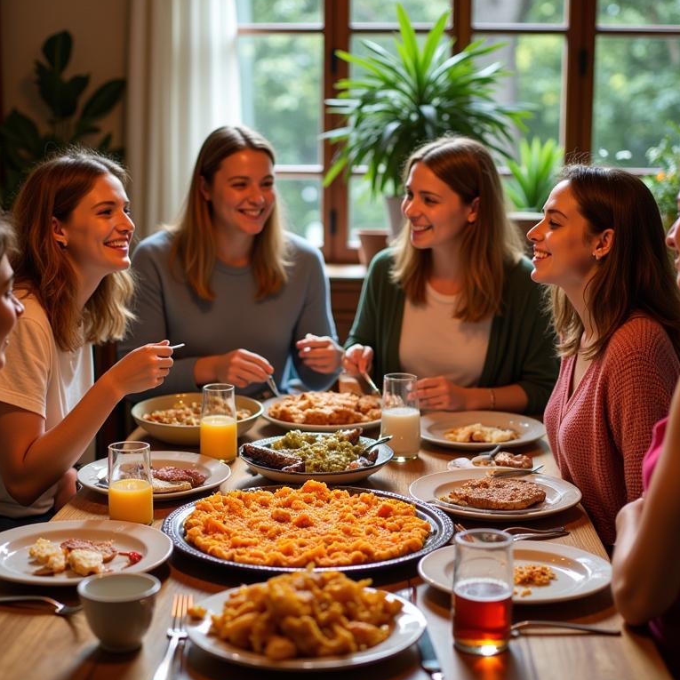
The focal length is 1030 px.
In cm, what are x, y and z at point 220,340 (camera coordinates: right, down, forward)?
(-35, 0, 300)

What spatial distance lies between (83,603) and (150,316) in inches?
68.9

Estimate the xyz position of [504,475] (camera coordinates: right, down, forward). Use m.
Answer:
(0.32, 0.26, 2.00)

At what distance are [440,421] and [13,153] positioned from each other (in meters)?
2.69

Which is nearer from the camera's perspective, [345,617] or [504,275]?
[345,617]

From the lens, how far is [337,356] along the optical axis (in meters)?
2.75

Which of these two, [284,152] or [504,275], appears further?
[284,152]

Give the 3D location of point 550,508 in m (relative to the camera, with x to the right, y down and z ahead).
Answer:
(0.36, 0.29, 1.77)

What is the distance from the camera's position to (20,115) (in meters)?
4.34

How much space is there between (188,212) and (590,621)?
195 centimetres

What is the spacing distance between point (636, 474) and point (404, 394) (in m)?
0.54

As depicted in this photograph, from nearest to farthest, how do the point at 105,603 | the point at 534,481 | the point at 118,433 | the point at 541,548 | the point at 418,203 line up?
the point at 105,603 < the point at 541,548 < the point at 534,481 < the point at 418,203 < the point at 118,433

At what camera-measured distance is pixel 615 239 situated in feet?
6.62

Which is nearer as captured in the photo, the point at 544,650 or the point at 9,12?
the point at 544,650

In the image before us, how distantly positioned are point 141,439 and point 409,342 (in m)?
0.85

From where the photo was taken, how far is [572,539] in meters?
1.69

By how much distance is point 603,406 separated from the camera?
1889mm

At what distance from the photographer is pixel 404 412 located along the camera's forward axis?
84.8 inches

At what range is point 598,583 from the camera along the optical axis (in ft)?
4.78

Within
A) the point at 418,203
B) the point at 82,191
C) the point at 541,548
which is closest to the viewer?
the point at 541,548

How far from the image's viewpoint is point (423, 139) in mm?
4210

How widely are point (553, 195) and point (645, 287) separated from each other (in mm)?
294

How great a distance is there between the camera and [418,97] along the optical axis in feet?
14.1
